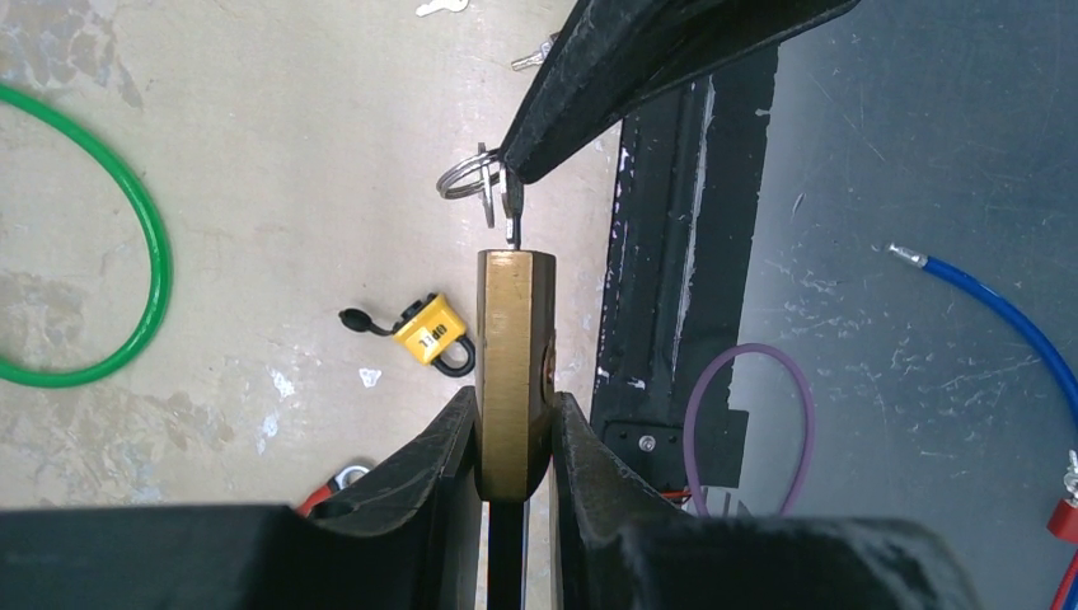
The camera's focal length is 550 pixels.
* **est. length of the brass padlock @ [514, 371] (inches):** 2
